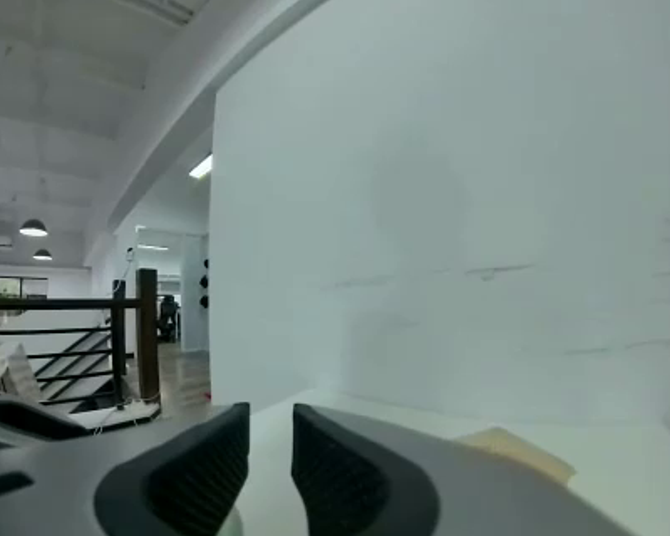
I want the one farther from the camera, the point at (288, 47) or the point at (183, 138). The point at (183, 138)
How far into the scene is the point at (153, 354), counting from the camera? Approx. 5.6 feet
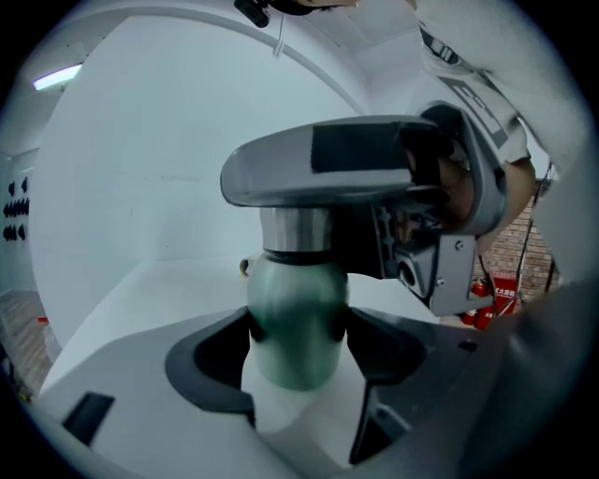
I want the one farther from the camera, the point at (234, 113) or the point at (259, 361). The point at (234, 113)
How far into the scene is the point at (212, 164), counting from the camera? Approx. 1.5 feet
